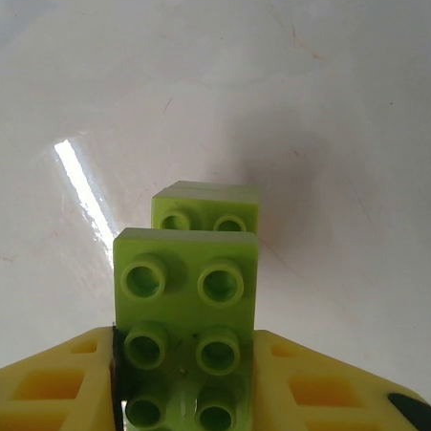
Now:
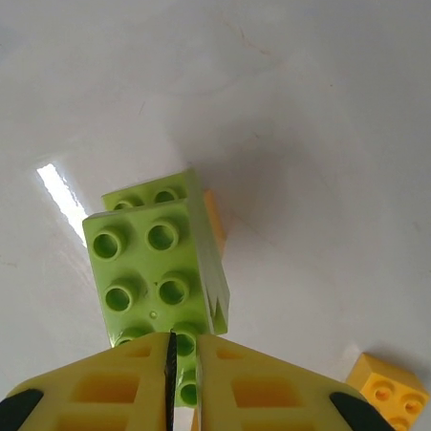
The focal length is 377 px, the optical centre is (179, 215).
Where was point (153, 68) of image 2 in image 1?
[185, 61]
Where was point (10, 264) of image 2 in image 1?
[6, 259]
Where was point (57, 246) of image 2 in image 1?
[58, 246]
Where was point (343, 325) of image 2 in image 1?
hidden
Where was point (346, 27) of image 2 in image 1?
[419, 36]
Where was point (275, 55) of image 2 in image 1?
[329, 61]
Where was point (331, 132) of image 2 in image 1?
[382, 157]
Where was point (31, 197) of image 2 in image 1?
[34, 190]
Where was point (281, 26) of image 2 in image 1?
[341, 27]
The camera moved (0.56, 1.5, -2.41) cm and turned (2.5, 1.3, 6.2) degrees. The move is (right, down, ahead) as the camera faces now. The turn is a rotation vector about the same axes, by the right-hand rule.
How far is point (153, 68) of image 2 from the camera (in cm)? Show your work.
Same point in image 1: (185, 61)
Lens distortion: small
With the camera's turn undone = (185, 61) rotated by (-2.5, -1.3, -6.2) degrees = (161, 80)
Disparity in y = 80 − 68 = 12 px
Pixels from centre = 80 − 215 = -135 px
Depth = (focal length × move down − pixels from centre × move ahead) / disparity = (377 × 1.5 − (-135) × (-2.41)) / 12 = (565.5 − 325.35) / 12 = 240.15 / 12 = 20.0 cm
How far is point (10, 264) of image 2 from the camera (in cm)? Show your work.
Same point in image 1: (6, 259)
Lens distortion: small
With the camera's turn undone = (6, 259) rotated by (-2.5, -1.3, -6.2) degrees = (1, 296)
Disparity in y = 296 − 264 = 32 px
Pixels from centre = 296 − 215 = 81 px
Depth = (focal length × move down − pixels from centre × move ahead) / disparity = (377 × 1.5 − 81 × (-2.41)) / 32 = (565.5 − (-195.21)) / 32 = 760.71 / 32 = 23.8 cm
